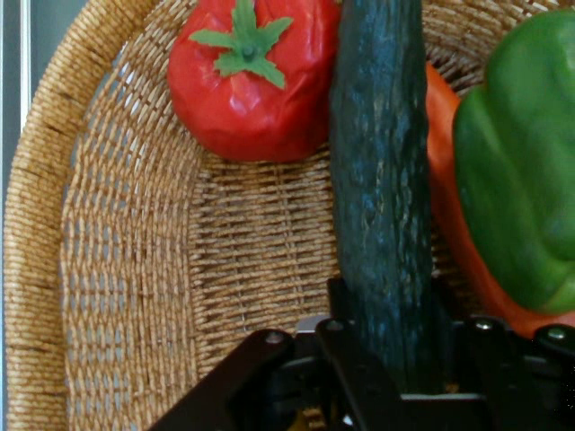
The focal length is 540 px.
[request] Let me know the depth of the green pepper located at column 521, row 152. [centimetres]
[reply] It's about 15cm away.
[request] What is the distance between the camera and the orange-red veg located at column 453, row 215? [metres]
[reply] Approximately 0.19m.
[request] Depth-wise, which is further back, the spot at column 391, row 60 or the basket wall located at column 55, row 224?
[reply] The basket wall located at column 55, row 224.
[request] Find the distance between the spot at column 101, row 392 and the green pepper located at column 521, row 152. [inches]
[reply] Best guess: 7in.
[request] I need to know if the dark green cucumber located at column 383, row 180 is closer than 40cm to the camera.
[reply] yes
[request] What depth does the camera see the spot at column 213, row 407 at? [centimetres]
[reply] The spot at column 213, row 407 sits about 10cm away.
